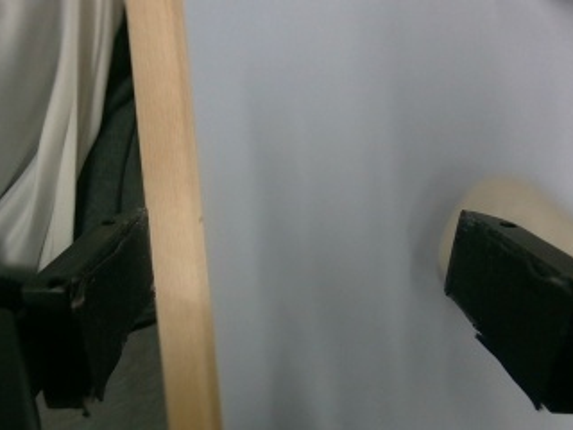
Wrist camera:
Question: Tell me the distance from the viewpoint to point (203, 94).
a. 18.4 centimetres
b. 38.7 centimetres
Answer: a. 18.4 centimetres

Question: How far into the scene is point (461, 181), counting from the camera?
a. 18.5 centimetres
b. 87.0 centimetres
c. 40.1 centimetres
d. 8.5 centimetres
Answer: a. 18.5 centimetres

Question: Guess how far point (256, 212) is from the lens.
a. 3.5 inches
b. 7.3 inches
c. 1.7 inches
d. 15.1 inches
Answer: b. 7.3 inches

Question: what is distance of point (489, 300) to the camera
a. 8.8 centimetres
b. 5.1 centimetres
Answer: a. 8.8 centimetres

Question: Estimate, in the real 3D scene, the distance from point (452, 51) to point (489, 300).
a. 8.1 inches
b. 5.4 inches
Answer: b. 5.4 inches

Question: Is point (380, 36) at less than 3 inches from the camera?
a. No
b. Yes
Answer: a. No

